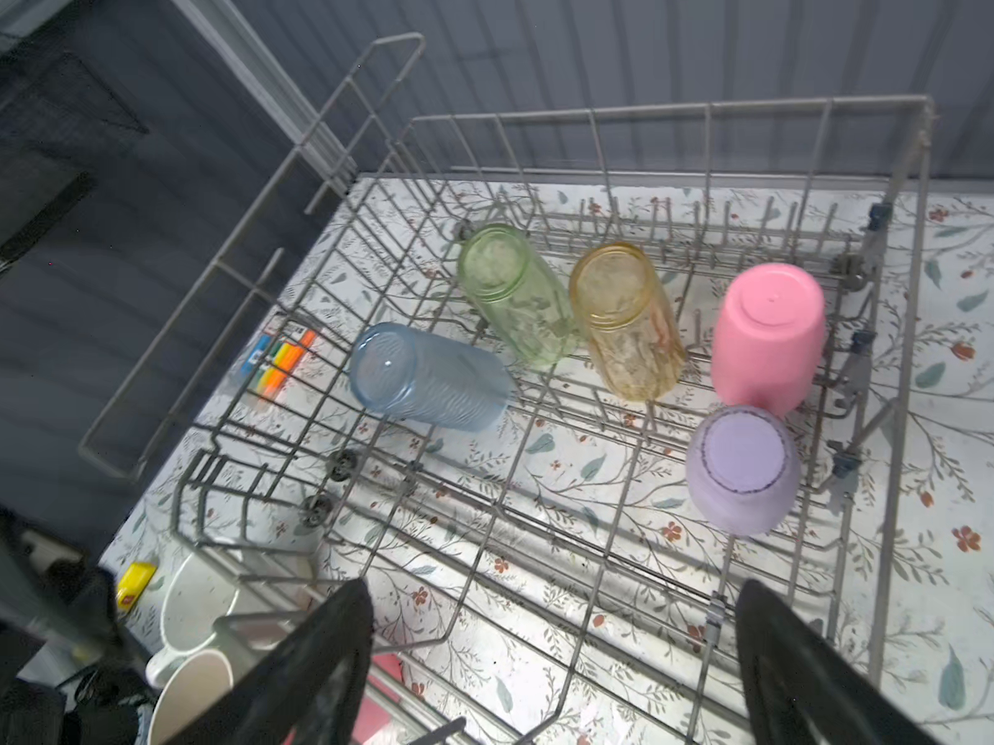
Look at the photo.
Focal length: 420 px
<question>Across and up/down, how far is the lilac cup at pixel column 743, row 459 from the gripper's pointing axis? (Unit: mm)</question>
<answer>right: 110; down: 65</answer>
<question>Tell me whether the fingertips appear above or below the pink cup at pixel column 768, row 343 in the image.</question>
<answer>below</answer>
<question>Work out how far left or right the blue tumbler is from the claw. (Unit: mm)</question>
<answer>left: 98</answer>
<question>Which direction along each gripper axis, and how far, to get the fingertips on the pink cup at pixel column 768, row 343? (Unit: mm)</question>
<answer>right: 140; down: 22; forward: 181</answer>
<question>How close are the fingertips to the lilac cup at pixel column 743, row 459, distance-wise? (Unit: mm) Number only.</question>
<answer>180</answer>
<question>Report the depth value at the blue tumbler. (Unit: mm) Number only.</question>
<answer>318</answer>
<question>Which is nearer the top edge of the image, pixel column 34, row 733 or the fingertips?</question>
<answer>the fingertips</answer>
